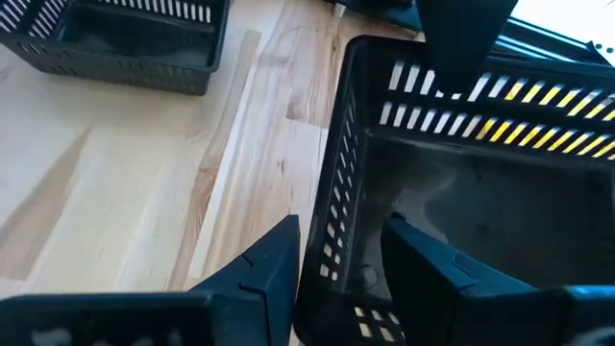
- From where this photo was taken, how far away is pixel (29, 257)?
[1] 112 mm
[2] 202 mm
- [2]
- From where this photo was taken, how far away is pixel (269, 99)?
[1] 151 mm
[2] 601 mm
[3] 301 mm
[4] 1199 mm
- [3]
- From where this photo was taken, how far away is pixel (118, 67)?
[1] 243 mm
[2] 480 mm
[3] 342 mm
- [1]
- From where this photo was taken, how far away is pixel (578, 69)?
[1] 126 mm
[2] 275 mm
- [1]
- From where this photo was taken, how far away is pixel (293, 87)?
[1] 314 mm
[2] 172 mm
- [1]
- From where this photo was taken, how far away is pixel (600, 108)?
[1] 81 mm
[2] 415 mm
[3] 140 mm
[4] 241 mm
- [3]
